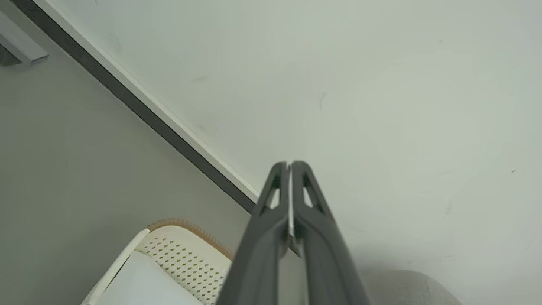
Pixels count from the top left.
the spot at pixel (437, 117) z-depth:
0.59 m
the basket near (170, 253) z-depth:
0.52 m
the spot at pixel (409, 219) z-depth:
0.75 m
